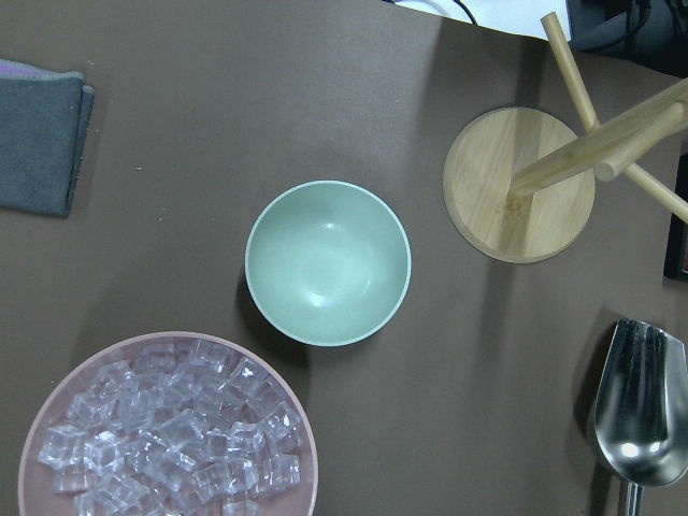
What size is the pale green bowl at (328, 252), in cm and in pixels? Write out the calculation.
Real size ~ 13.3 cm
Edges: (245, 263), (410, 263)
Apparent size = 410 - 245 = 165 px
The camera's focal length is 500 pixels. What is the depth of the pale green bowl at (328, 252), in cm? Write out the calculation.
Depth = focal length * real size / apparent size = 500 * 13.3 / 165 = 40.3 cm
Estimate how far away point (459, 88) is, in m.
0.484
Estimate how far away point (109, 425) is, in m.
0.361
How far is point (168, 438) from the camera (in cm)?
37.1
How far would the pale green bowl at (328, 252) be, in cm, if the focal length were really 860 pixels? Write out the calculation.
Depth = focal length * real size / apparent size = 860 * 13.3 / 165 = 69.3 cm
